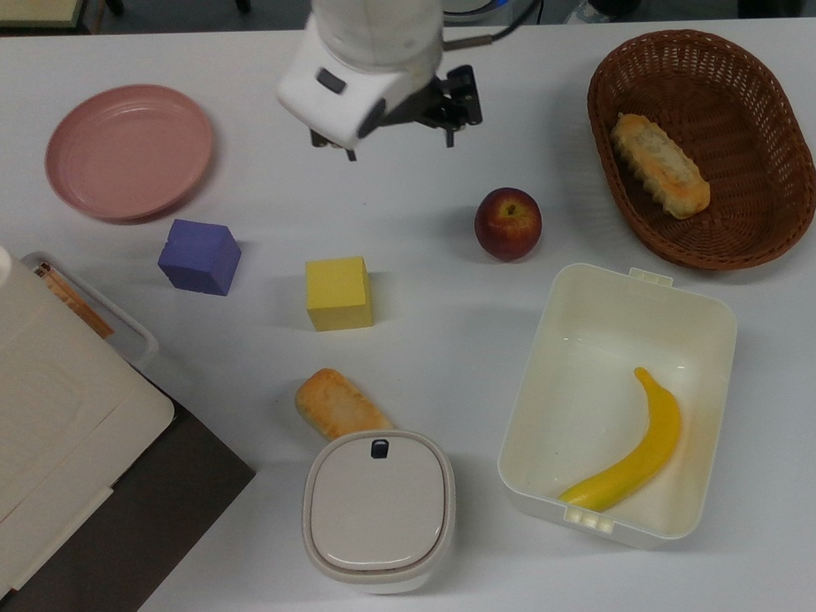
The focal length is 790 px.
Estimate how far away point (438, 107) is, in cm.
69.4
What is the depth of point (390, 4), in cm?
47.2
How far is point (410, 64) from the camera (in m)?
0.544
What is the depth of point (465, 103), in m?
0.674
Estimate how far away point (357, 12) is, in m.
0.475
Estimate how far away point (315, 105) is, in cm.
54.6
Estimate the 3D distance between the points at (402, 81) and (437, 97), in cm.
10.9
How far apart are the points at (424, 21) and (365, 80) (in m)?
0.059
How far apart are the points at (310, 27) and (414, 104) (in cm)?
10.1
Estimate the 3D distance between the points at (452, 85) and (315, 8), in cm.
16.0
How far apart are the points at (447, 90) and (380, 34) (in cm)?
16.5
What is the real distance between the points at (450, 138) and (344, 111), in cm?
20.4
